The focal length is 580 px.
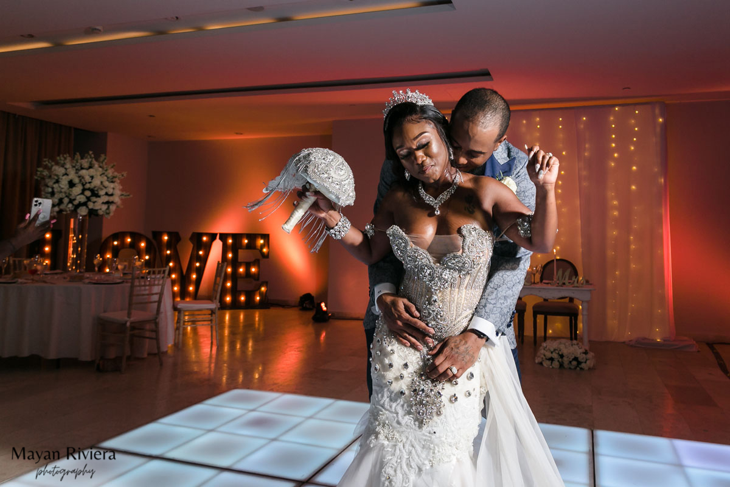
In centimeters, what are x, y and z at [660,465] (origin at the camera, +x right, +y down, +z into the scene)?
(179, 134, 349)

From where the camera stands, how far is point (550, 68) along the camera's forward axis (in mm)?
6410

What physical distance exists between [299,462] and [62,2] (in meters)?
4.35

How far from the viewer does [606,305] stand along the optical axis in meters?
8.05

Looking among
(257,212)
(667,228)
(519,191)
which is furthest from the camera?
(257,212)

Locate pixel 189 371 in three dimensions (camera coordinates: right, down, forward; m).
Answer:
(-1.72, 1.25, 5.64)

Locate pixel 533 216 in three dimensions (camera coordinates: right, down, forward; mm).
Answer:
(497, -80, 1696)

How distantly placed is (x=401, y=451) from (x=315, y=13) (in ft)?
14.6

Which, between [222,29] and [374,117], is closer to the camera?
[222,29]

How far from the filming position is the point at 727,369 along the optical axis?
634cm

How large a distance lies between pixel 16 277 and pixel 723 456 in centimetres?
645

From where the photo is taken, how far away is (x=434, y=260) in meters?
1.84

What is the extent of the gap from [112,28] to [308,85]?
2511mm

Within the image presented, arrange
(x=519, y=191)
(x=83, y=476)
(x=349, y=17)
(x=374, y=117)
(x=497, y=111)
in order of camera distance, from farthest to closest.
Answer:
(x=374, y=117), (x=349, y=17), (x=83, y=476), (x=519, y=191), (x=497, y=111)

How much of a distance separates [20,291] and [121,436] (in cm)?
260

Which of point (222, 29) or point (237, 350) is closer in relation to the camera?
point (222, 29)

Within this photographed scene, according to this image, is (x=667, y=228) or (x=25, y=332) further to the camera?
(x=667, y=228)

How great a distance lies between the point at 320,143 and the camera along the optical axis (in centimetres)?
1079

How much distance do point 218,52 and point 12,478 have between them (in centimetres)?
447

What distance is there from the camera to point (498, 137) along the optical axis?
1.71 m

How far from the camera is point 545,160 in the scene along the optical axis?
1.58 m

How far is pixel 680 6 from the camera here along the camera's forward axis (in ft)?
15.2

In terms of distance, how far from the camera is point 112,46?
6004mm
